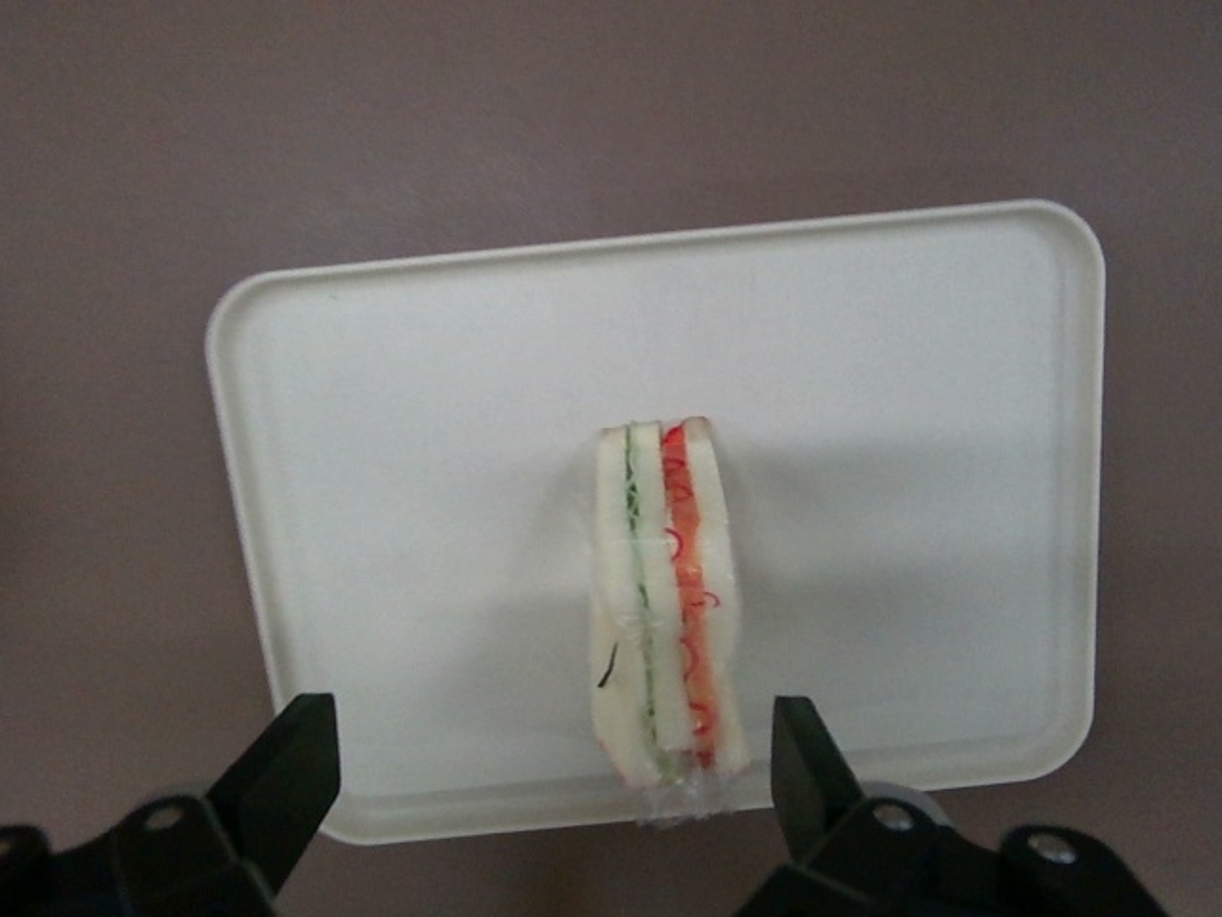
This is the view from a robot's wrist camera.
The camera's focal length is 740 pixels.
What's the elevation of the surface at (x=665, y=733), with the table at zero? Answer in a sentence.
It's 47 millimeters up.
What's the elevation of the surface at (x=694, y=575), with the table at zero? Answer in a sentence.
Its height is 41 millimeters.
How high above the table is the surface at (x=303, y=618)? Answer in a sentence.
It's 0 millimeters up.
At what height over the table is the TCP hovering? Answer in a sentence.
The drop is 172 millimeters.
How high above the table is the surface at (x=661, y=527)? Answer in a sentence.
It's 34 millimeters up.
